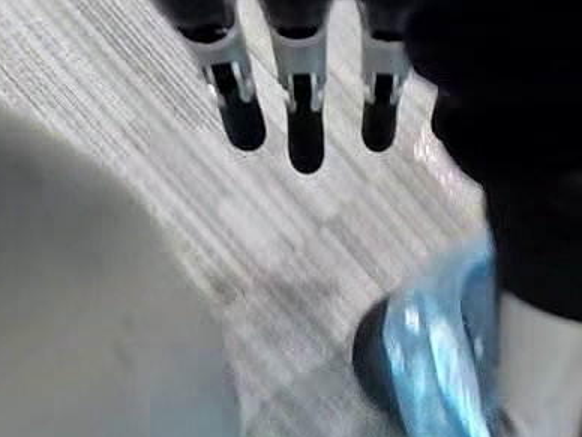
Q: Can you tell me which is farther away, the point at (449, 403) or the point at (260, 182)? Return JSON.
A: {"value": "point at (260, 182)"}
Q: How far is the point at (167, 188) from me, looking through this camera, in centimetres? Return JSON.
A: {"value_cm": 58.2}
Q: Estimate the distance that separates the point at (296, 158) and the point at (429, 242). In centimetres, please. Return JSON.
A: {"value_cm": 48.8}
